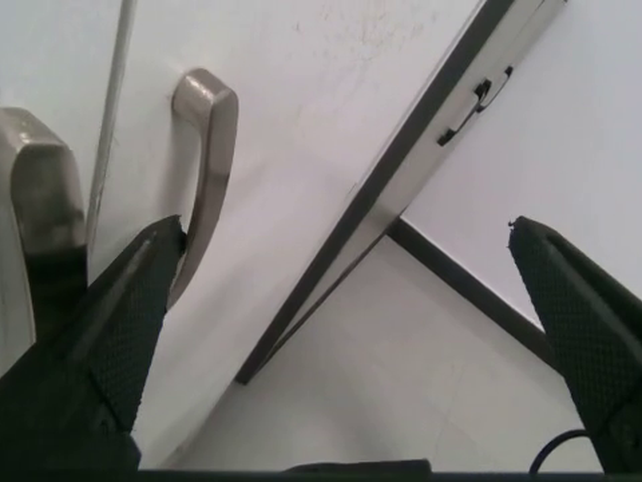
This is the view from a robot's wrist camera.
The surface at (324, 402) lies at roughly 34 inches from the camera.
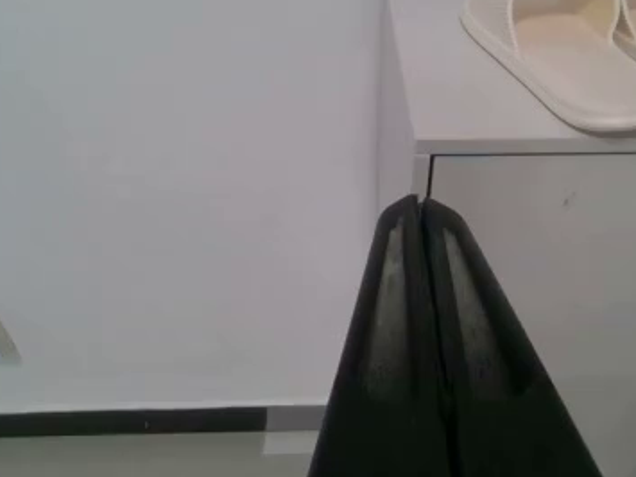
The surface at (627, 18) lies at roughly 12 inches from the camera.
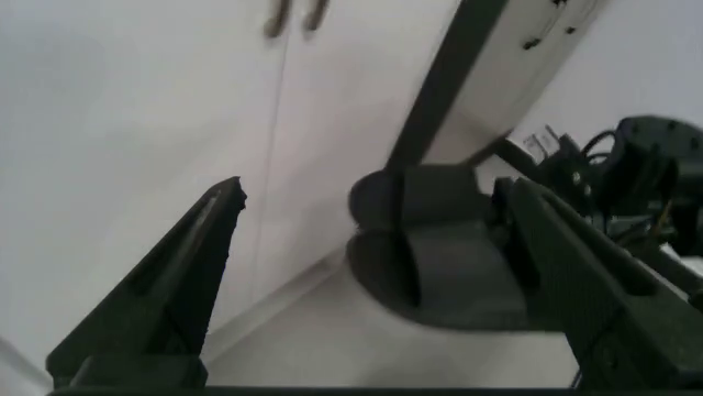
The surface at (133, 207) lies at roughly 7 inches from the camera.
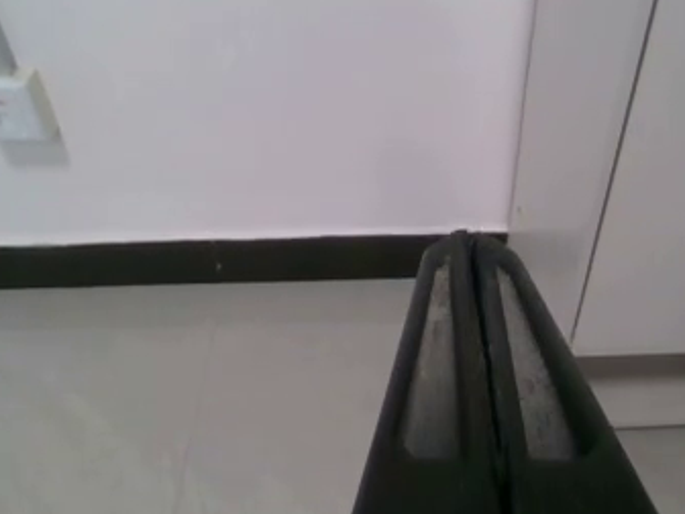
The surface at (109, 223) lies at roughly 28 inches from the camera.
